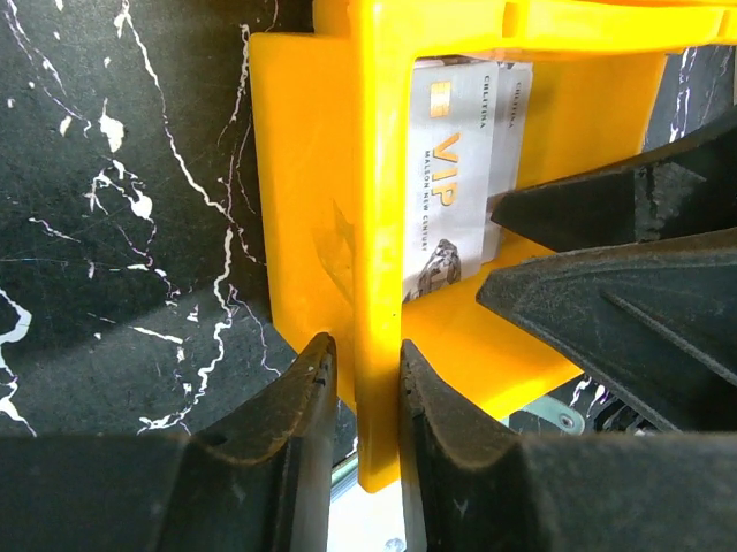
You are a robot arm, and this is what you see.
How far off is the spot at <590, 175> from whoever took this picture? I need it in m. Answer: Somewhere near 0.20 m.
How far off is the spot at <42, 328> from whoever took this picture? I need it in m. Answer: Somewhere near 0.14 m.
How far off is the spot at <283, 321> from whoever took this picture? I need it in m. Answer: Somewhere near 0.18 m.
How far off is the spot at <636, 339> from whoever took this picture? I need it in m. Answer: Somewhere near 0.15 m.
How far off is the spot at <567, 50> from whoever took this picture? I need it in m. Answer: Somewhere near 0.11 m.
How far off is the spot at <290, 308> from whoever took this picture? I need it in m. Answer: Somewhere near 0.17 m.
